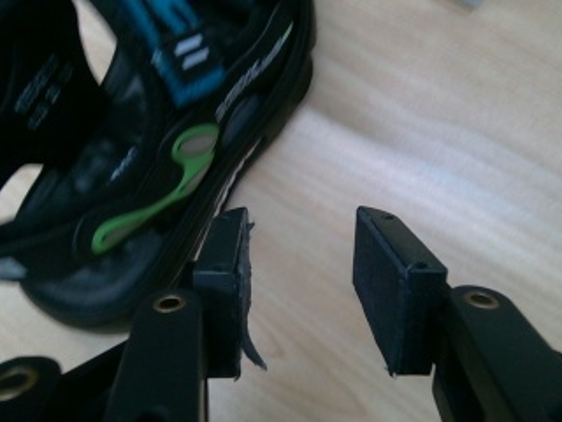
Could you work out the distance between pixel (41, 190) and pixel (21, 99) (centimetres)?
3.7
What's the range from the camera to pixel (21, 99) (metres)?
0.119
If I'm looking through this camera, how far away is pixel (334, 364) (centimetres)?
15.8
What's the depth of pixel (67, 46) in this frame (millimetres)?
127
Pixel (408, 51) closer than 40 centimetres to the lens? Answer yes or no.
Yes
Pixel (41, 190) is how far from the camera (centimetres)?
14.2
